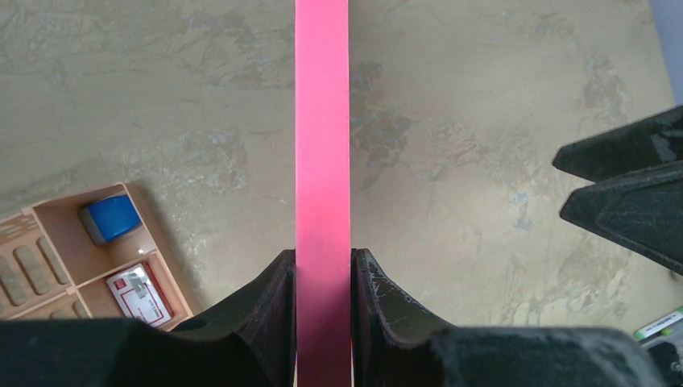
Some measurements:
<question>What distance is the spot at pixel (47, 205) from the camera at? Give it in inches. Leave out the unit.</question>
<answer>12.6</answer>
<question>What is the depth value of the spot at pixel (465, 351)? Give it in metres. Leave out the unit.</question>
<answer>0.031</answer>
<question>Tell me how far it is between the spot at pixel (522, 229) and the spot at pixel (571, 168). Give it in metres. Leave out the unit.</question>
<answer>0.341</answer>
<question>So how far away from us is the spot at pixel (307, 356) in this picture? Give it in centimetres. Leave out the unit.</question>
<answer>11.9</answer>
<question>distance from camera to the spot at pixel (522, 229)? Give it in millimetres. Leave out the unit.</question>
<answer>514</answer>
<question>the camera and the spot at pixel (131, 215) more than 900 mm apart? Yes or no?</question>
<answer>No</answer>
